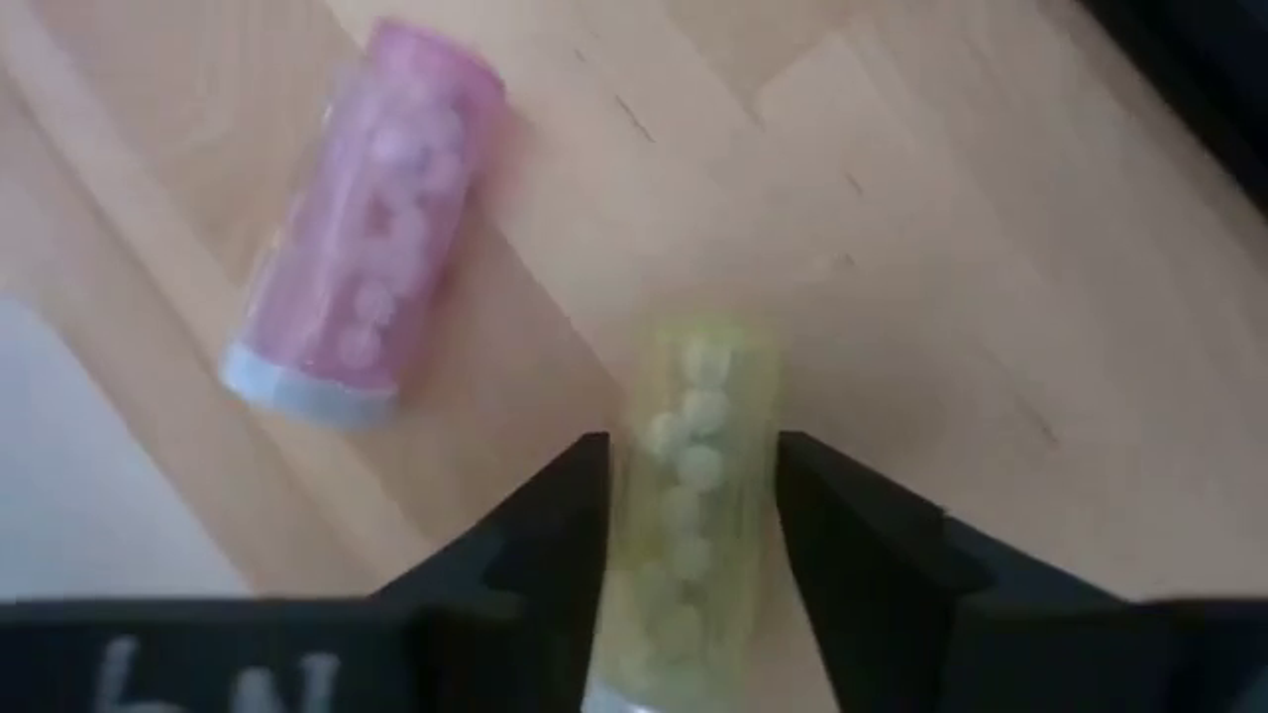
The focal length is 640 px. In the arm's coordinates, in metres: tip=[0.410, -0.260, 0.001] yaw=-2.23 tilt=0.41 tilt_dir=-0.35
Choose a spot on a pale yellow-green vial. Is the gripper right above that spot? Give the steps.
Pale yellow-green vial: pixel (690, 494)
Going straight down, the gripper lands at: (694, 464)
Error right in the picture ≈ 0.000 m
Error up in the picture ≈ -0.003 m
Picture right, in the arm's axes = (cos(yaw), sin(yaw)) = (cos(-2.23), sin(-2.23)) = (-0.612, -0.790)
Picture up, in the arm's axes = (-sin(yaw), cos(yaw)) = (0.790, -0.612)
Move = error right × picture right + error up × picture up = 0.000 × (-0.612, -0.790) + (-0.003) × (0.790, -0.612) = (-0.002, 0.002) m
Target = tip + move = (0.410, -0.260) + (-0.002, 0.002) = (0.408, -0.258) m
Length of the move = √((-0.002)² + 0.002²) = 0.003 m
Lined up (within 0.02 m)? 0.003 < 0.02, so yes
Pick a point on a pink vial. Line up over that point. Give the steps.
Pink vial: pixel (367, 250)
Going straight down, the gripper lands at: (694, 464)
Error right in the picture ≈ -0.046 m
Error up in the picture ≈ 0.033 m
Picture right, in the arm's axes = (cos(yaw), sin(yaw)) = (cos(-2.23), sin(-2.23)) = (-0.612, -0.790)
Picture up, in the arm's axes = (-sin(yaw), cos(yaw)) = (0.790, -0.612)
Move = error right × picture right + error up × picture up = -0.046 × (-0.612, -0.790) + 0.033 × (0.790, -0.612) = (0.054, 0.016) m
Target = tip + move = (0.410, -0.260) + (0.054, 0.016) = (0.464, -0.244) m
Length of the move = √(0.054² + 0.016²) = 0.056 m
Lined up before the move (within 0.02 m)? 0.056 ≥ 0.02, so no
